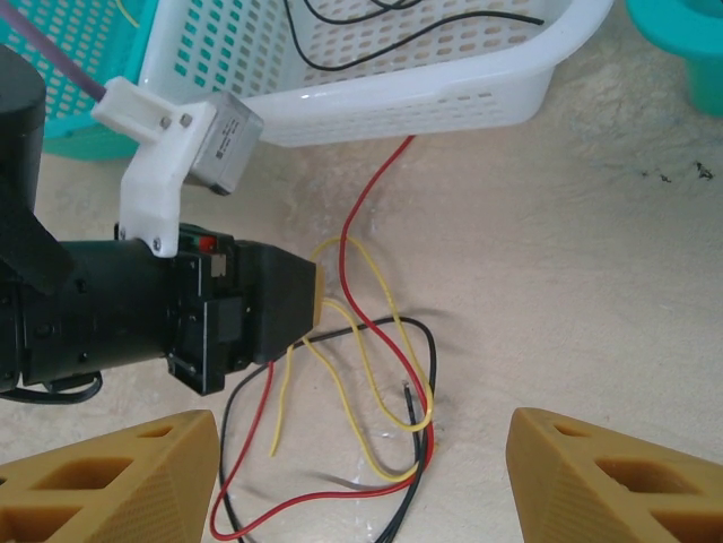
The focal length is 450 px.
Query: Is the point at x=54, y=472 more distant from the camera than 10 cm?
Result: no
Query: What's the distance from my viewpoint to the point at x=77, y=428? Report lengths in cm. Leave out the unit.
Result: 38.8
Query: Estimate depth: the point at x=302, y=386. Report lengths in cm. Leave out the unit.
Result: 29.7
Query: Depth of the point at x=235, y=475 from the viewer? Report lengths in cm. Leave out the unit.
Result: 30.3
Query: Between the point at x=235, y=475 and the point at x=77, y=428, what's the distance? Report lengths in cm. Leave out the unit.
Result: 18.4
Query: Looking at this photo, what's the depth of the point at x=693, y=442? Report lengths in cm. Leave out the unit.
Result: 19.8
